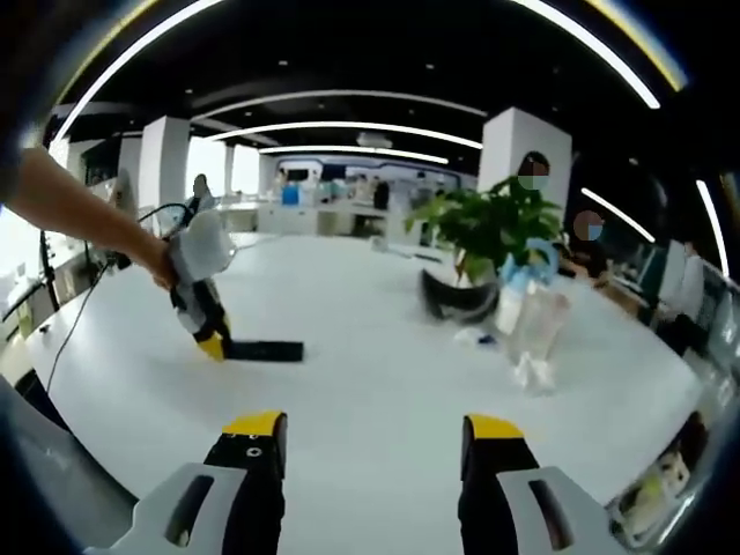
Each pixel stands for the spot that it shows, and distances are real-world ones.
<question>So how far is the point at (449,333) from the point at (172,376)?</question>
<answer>476 millimeters</answer>
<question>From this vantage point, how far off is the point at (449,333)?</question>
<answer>446 millimeters</answer>
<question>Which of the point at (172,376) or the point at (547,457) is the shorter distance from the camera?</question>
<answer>the point at (547,457)</answer>
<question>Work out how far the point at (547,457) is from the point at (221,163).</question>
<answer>5835 millimeters</answer>
